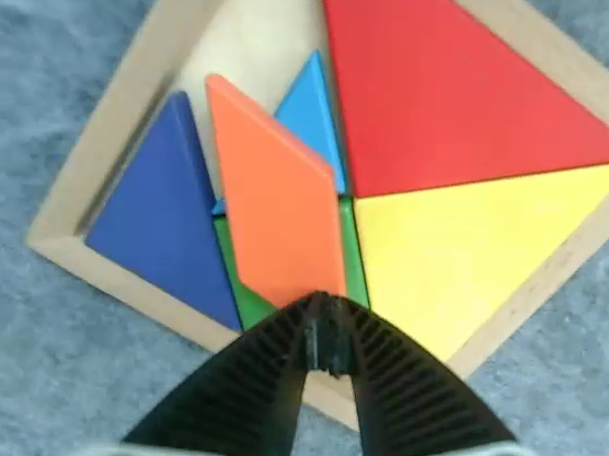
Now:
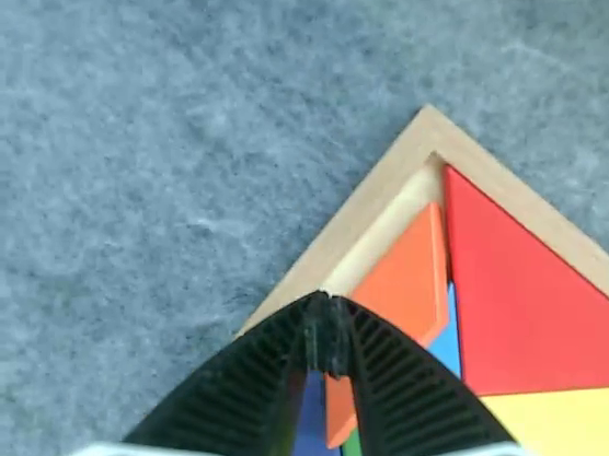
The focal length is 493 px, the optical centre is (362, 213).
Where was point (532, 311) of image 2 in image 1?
[438, 89]
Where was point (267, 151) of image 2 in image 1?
out of view
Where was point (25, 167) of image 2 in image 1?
out of view
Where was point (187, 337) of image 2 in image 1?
[32, 156]
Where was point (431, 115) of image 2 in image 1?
out of view
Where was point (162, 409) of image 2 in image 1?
on the gripper
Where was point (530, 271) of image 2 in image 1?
[434, 36]
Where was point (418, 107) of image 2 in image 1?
out of view
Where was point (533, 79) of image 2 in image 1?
out of view
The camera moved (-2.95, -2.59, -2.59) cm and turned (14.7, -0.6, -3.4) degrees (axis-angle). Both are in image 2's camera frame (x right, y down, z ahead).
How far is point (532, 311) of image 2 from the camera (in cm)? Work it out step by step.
Match in image 1: (438, 89)
Lens distortion: small
Corrected for the turn = (438, 89) rotated by (-14.7, 0.6, 3.4) degrees = (444, 223)
Parallax in x = 444 − 532 = -88 px
Pixels from centre = 444 − 362 = 82 px
Depth = (focal length × move right − pixels from centre × move ahead) ÷ parallax = (493 × (-2.95) − 82 × (-2.59)) ÷ (-88) = (-1454.35 − (-212.38)) ÷ (-88) = -1241.97 ÷ (-88) = 14.1 cm
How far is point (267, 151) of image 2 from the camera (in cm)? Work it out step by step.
Match in image 1: out of view, so can't triangulate
Estimated depth ≈ 14.9 cm
